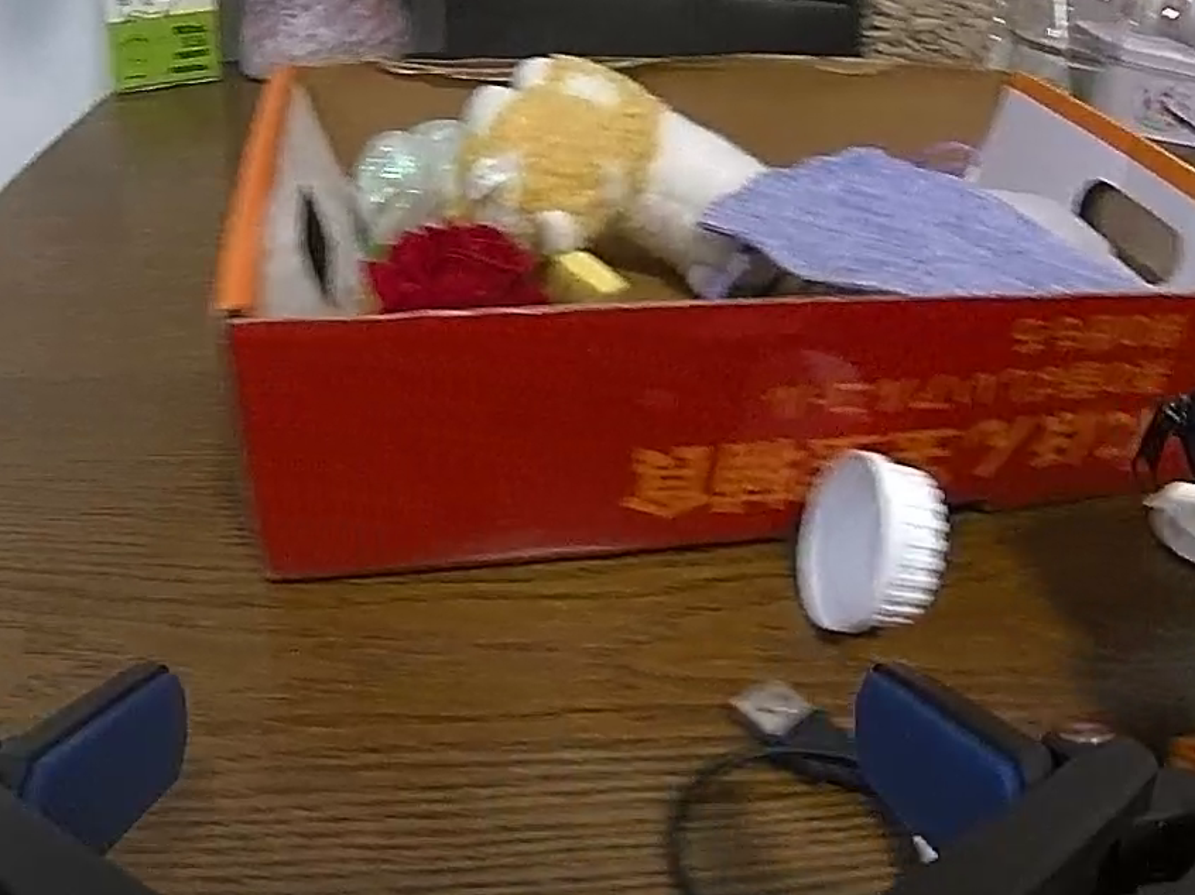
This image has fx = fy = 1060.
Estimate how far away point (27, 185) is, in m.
0.500
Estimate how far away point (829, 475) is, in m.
0.244
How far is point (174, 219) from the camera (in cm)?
45.4
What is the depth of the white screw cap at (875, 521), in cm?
23.6
